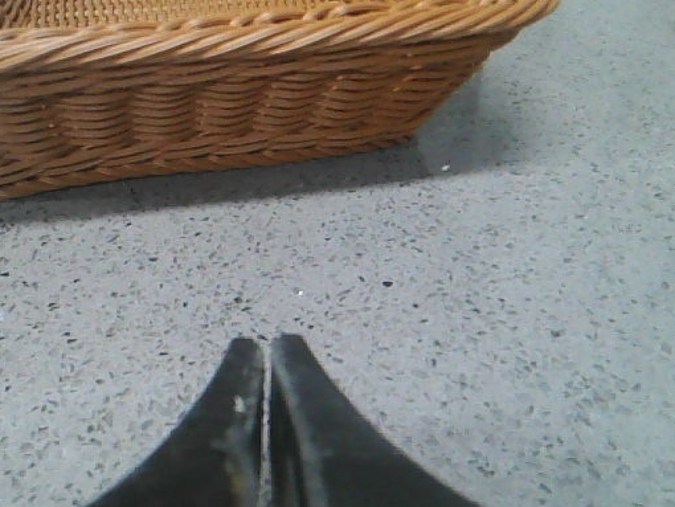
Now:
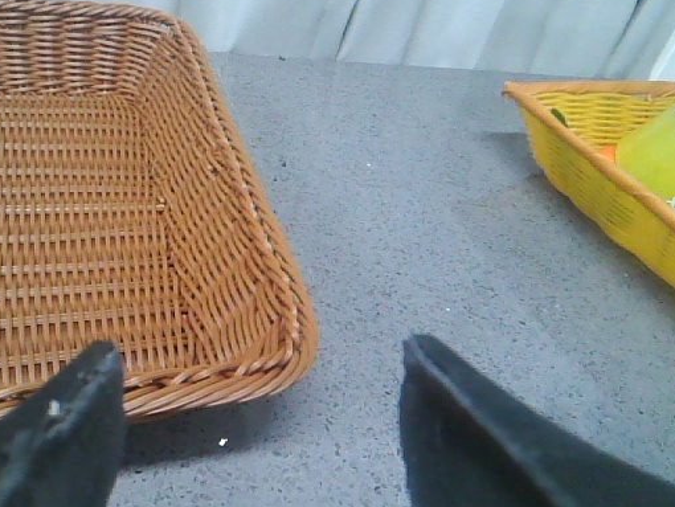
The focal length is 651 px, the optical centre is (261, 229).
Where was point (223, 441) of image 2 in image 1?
[445, 167]
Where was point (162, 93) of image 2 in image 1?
out of view
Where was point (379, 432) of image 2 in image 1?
[646, 152]
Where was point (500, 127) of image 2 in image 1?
out of view
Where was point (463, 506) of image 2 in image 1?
on the gripper
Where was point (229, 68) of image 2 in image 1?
out of view
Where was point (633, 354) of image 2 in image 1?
out of view
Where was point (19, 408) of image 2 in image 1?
on the gripper
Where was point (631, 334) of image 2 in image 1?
out of view
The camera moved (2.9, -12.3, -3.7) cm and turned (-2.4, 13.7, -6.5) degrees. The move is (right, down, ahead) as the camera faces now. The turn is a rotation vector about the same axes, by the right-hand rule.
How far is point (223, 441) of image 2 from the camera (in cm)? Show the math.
Same point in image 1: (445, 167)
Lens distortion: small
With the camera's turn undone = (445, 167) rotated by (2.4, -13.7, 6.5) degrees = (292, 154)
Parallax in y = 154 - 441 = -287 px
Pixels from centre = 154 - 229 = -75 px
Depth = (focal length * move down - pixels from centre * move ahead) / parallax = (651 * (-12.3) - (-75) * (-3.7)) / (-287) = (-8007.3 - 277.5) / (-287) = -8284.8 / (-287) = 28.9 cm
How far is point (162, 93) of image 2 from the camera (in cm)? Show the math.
Same point in image 1: out of view, so can't triangulate
Depth by eye: about 44.3 cm
